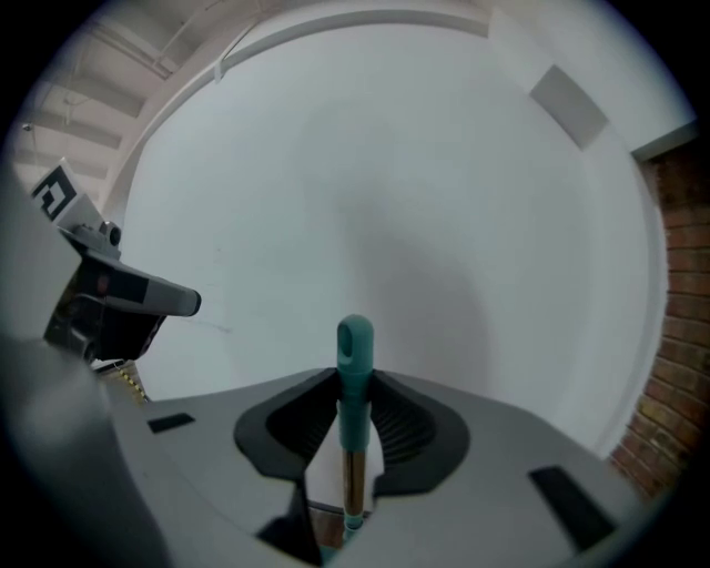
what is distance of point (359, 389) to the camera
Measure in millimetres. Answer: about 98 millimetres
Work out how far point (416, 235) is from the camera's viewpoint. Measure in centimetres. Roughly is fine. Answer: about 27 centimetres
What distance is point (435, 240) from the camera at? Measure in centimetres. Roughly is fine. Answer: about 27 centimetres
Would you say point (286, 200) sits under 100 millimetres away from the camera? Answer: no
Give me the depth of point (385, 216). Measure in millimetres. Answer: about 279 millimetres
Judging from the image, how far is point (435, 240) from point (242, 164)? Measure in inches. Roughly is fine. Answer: about 19 inches
